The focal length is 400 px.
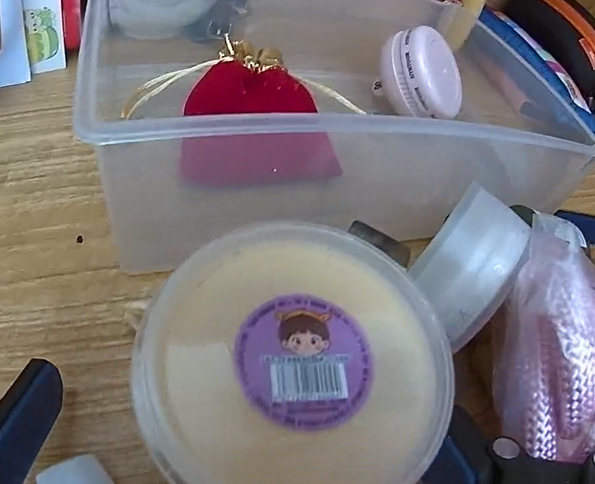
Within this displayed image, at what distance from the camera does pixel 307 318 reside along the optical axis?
0.272 ft

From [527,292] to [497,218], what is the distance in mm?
27

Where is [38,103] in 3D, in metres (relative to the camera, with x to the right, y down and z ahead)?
(-0.143, -0.081, 0.183)

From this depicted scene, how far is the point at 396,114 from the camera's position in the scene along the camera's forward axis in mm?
262

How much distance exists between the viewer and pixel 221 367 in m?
0.071

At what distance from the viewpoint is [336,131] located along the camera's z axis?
111mm

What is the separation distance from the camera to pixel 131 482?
0.100 m

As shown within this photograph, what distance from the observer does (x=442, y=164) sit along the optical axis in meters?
0.145

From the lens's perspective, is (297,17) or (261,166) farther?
(297,17)

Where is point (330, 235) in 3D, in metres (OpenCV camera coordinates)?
(0.008, -0.002, 0.095)

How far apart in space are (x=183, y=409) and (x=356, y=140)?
8.8cm

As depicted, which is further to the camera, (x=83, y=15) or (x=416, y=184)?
(x=83, y=15)

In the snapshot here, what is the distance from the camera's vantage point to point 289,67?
26.4cm

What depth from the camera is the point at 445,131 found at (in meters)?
0.127

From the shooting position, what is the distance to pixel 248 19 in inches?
9.08

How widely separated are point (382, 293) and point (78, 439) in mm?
101

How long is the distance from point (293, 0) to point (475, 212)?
0.599ft

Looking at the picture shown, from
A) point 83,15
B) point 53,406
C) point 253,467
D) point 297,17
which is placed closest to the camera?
point 253,467

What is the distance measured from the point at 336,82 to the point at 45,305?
232 millimetres

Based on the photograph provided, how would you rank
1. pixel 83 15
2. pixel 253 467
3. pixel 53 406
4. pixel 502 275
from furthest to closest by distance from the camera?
pixel 83 15
pixel 502 275
pixel 53 406
pixel 253 467

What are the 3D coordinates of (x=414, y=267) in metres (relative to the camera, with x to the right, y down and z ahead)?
(0.037, 0.008, 0.121)

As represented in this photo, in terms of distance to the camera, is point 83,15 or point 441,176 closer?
point 441,176
